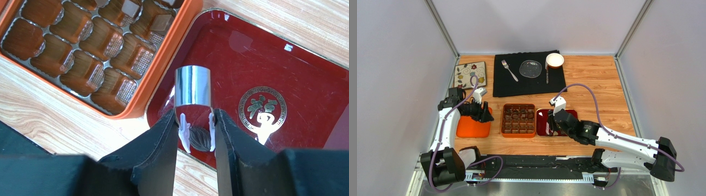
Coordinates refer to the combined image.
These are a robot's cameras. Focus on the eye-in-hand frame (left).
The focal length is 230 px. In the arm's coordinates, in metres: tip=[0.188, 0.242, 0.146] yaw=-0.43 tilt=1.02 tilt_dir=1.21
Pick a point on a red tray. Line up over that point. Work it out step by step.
Red tray: pixel (319, 95)
Where the gripper would land: (194, 115)
Error right in the picture: about 0.129 m
Error up in the picture: about 0.024 m
Picture right, in the arm's axes = (cos(yaw), sin(yaw)) = (cos(-0.43), sin(-0.43)) = (0.909, -0.417)
Picture up, in the arm's axes = (-sin(yaw), cos(yaw)) = (0.417, 0.909)
Move = error right * picture right + error up * picture up = 0.129 * (0.909, -0.417) + 0.024 * (0.417, 0.909) = (0.127, -0.032) m
New position = tip + move = (0.188, 0.242) + (0.127, -0.032) = (0.315, 0.210) m
Distance to move = sqrt(0.127^2 + (-0.032)^2) = 0.131 m
Lined up already (within 0.02 m)? 0.131 >= 0.02, so no
